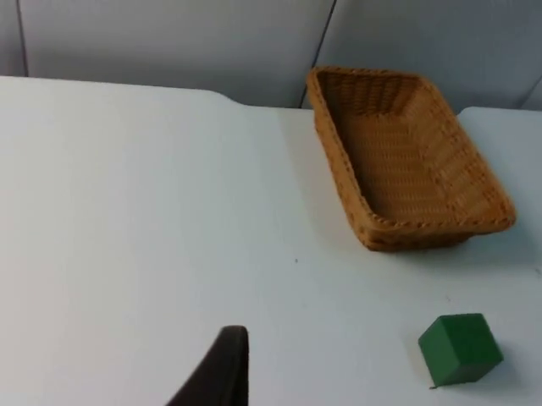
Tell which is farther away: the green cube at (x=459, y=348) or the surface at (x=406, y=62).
The surface at (x=406, y=62)
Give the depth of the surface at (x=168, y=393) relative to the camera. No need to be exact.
45 cm
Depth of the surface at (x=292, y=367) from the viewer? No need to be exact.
49 cm
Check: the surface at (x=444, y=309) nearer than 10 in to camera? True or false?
False
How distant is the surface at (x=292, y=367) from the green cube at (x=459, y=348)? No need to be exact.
16 cm
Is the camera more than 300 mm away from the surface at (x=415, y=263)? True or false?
True
